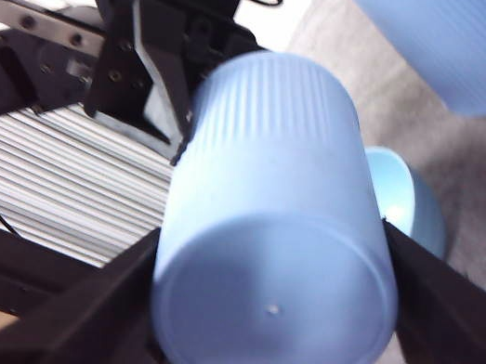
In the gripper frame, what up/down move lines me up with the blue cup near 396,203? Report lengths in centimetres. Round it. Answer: In the tool frame, the vertical correction needed to align with the blue cup near 396,203 is 8 centimetres down.
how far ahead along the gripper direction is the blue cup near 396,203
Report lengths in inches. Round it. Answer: To be level with the blue cup near 396,203, the gripper must still advance 6 inches.
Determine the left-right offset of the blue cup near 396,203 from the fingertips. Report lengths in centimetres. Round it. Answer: Seen from the wrist camera, the blue cup near 396,203 is offset from the fingertips by 9 centimetres to the right.
